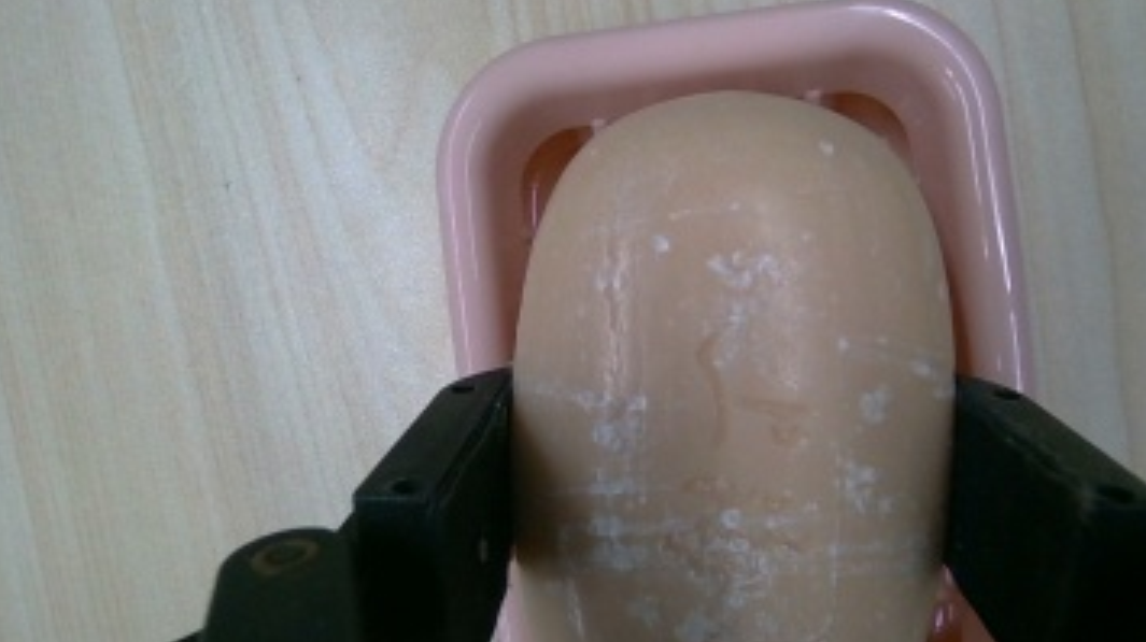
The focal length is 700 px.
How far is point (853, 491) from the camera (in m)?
0.073
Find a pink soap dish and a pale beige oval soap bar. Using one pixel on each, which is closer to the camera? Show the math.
Pink soap dish: at (866, 56), depth ≈ 10.3 cm
Pale beige oval soap bar: at (734, 369), depth ≈ 7.2 cm
Compare the depths: 7.2 < 10.3
Answer: pale beige oval soap bar
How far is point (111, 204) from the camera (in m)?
0.141
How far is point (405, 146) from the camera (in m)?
0.138
